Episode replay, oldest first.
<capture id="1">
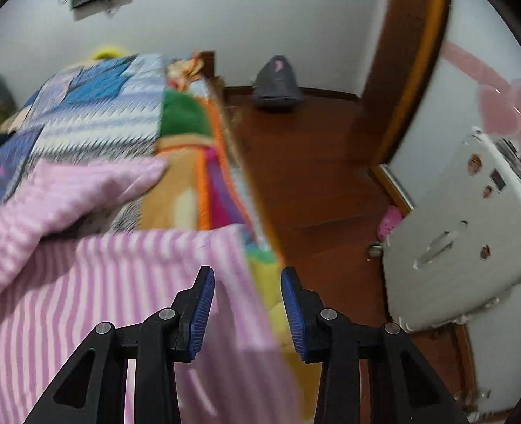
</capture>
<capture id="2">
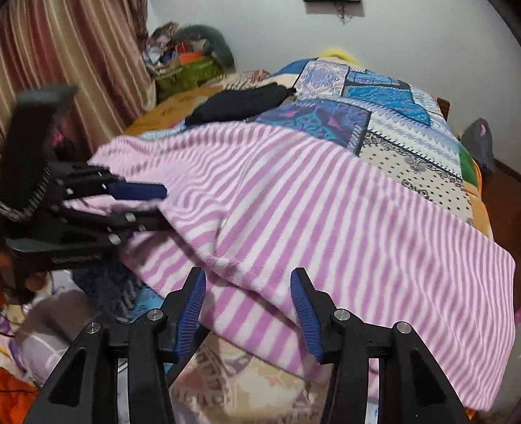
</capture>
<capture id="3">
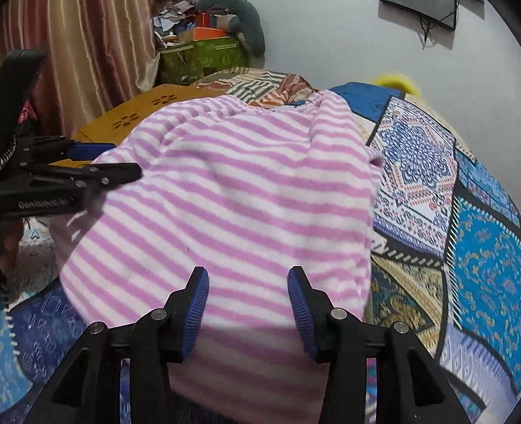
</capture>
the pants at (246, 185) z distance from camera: 14.5 cm
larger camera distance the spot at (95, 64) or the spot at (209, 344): the spot at (95, 64)
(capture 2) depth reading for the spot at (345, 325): 7.1 cm
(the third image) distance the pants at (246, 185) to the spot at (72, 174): 12.6 cm
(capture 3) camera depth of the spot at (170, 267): 11.8 cm
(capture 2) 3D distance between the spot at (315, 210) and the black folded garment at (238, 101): 45.1 cm
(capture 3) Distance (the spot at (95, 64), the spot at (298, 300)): 156.8 cm
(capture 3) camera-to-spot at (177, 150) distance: 16.7 cm
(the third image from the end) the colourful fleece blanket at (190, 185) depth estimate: 23.3 cm
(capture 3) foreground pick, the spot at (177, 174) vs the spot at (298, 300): the spot at (298, 300)
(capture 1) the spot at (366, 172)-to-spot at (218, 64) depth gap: 20.4 cm
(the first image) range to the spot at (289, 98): 127.7 cm
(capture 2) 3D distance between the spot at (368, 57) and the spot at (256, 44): 88.6 cm
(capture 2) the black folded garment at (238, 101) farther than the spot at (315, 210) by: 33.1 cm
